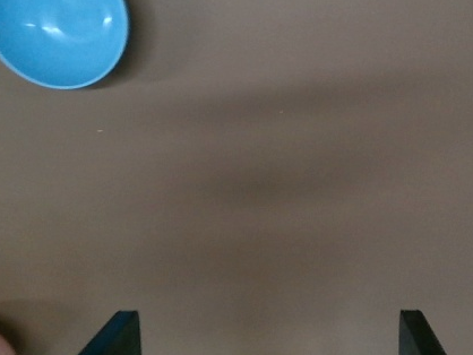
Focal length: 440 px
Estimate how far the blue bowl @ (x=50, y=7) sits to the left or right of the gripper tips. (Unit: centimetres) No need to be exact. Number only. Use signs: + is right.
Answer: -24
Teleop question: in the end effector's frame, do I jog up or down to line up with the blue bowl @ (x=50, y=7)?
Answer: up
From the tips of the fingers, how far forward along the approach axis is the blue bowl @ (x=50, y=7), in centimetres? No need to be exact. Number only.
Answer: 29
